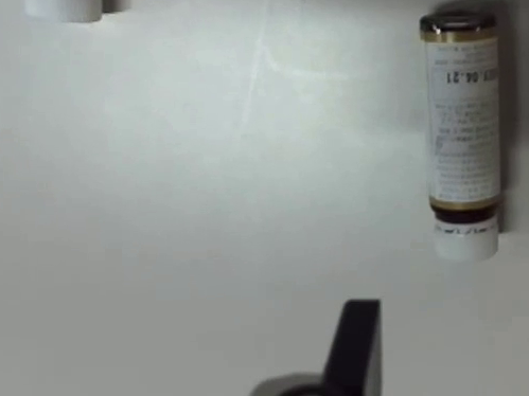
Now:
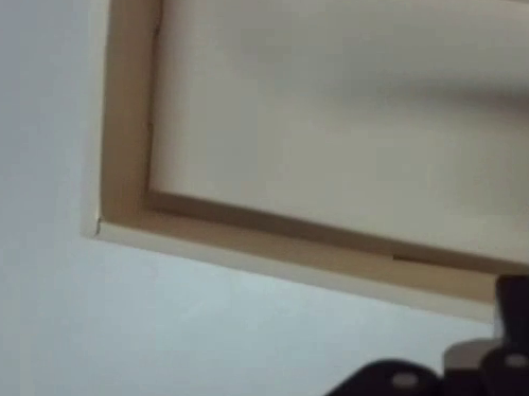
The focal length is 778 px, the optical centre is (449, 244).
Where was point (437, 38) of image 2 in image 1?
out of view
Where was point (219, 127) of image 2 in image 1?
out of view
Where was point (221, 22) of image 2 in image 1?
out of view
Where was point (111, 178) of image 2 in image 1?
out of view
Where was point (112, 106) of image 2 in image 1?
out of view
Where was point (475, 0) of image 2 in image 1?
out of view
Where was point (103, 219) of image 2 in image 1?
out of view
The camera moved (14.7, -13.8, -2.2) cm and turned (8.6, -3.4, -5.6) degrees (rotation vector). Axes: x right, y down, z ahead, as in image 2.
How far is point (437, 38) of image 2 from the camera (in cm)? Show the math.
In image 1: out of view, so can't triangulate
Estimated depth ~ 22.3 cm
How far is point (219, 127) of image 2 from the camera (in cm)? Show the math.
In image 1: out of view, so can't triangulate
Estimated depth ~ 23.7 cm
